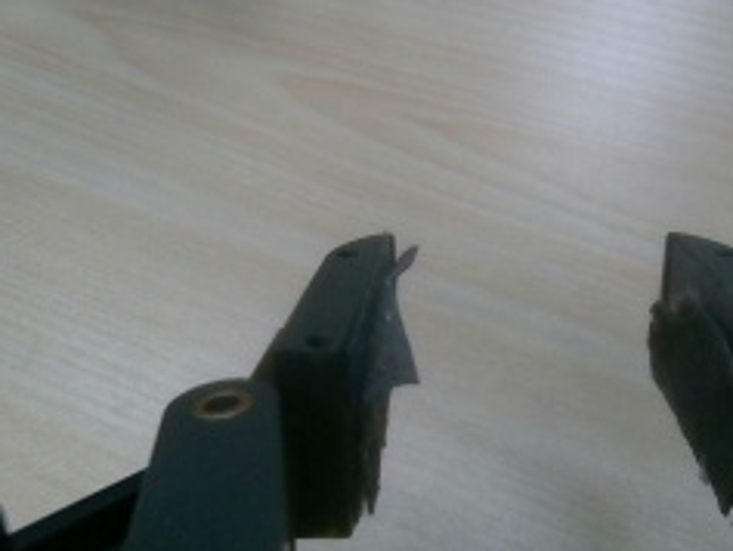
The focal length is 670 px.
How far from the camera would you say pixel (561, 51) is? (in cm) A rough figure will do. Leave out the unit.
22
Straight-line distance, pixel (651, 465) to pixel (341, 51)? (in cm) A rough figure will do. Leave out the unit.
17
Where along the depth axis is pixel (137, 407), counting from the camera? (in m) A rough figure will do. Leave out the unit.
0.16
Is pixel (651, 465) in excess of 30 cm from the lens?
No.
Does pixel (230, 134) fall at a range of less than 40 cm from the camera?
Yes.
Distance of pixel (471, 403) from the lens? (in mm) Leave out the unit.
147
